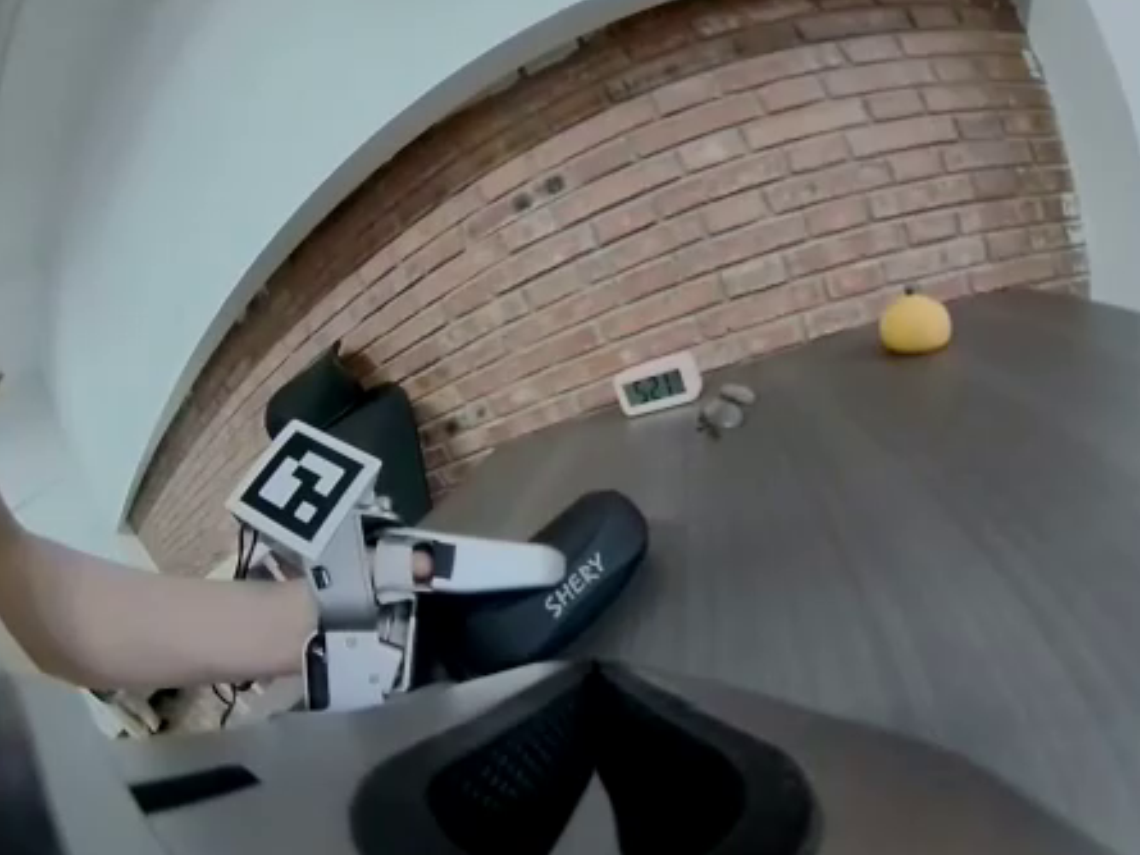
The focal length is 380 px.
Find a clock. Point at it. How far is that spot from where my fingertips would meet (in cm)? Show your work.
Where the fingertips would meet: pixel (583, 649), depth: about 10.7 cm
Clock: pixel (659, 385), depth: about 61.7 cm
Ahead = object depth - fingertip depth = 61.7 - 10.7 = 51.0 cm
Right of the fingertips: about 9.3 cm
Down from the fingertips: about -18.9 cm
Straight-line distance = sqrt(ahead^2 + right^2 + down^2) = sqrt(51.0^2 + 9.3^2 + (-18.9)^2) = 55.2 cm
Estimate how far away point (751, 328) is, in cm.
67.6
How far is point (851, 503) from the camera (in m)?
0.26
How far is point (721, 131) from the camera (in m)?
0.53
